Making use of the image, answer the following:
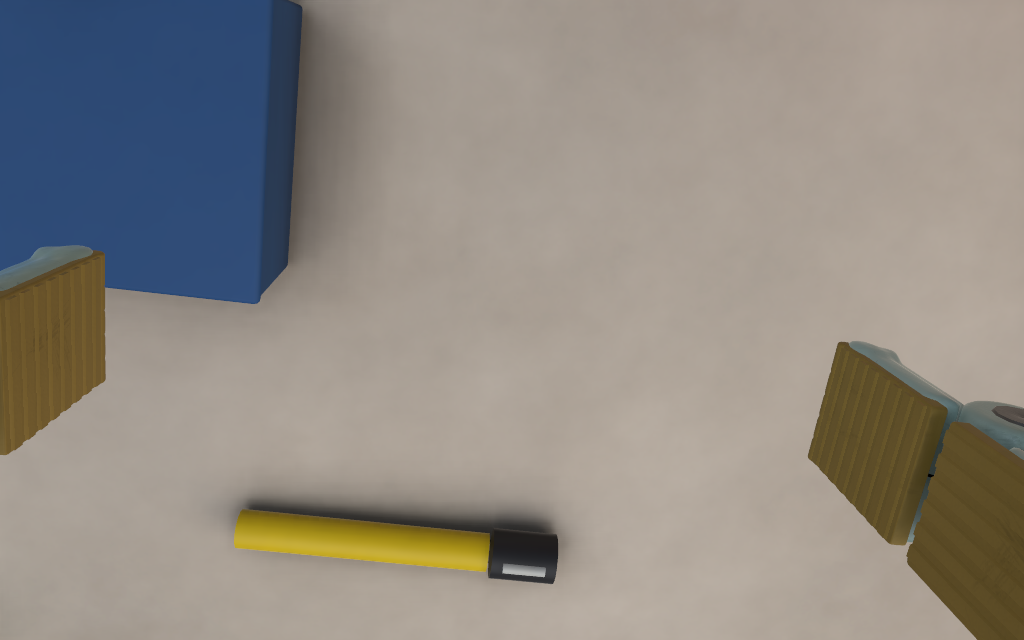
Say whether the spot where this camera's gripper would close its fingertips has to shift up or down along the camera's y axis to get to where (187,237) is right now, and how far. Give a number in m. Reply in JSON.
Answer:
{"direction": "up", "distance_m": 0.042}

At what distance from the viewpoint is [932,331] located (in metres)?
0.423

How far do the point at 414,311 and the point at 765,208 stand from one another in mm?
181

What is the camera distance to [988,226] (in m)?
0.408

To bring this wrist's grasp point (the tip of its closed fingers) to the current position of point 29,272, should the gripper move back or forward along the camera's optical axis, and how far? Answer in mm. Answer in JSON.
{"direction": "back", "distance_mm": 38}

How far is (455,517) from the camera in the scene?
0.439m

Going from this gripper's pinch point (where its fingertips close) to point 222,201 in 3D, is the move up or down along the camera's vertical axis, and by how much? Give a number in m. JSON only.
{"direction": "up", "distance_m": 0.056}

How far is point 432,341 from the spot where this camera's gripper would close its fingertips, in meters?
0.211

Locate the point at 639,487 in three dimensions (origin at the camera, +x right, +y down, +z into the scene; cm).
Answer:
(6.9, 9.1, 44.0)

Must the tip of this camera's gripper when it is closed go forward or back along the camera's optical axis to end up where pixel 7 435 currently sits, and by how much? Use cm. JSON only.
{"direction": "back", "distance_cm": 4.4}

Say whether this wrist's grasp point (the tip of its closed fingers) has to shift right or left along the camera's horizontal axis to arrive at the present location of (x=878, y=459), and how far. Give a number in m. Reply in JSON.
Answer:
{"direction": "right", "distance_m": 0.089}

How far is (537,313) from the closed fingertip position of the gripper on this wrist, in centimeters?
20.9

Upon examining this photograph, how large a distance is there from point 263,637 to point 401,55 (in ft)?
1.059

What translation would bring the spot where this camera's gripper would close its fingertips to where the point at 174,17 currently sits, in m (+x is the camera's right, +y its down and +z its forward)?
(-0.115, -0.120, 0.097)

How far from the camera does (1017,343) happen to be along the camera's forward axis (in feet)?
1.404

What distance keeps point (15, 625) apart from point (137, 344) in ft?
0.597

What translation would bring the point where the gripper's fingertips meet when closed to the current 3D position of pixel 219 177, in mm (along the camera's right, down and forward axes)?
(-105, -65, 116)

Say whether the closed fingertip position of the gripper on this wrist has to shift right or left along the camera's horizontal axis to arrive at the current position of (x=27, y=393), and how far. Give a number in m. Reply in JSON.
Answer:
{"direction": "left", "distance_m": 0.087}

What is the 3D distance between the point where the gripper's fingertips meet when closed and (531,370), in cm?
21.8

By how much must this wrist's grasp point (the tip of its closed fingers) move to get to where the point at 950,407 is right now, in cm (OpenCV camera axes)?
(9.8, 0.8, -3.5)
